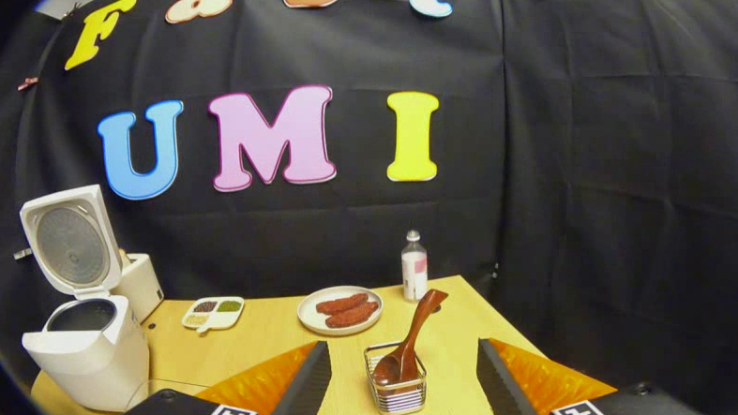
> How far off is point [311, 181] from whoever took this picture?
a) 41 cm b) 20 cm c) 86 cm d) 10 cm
c
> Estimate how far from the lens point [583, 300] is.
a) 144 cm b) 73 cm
b
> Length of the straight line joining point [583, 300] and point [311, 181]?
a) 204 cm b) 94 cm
b
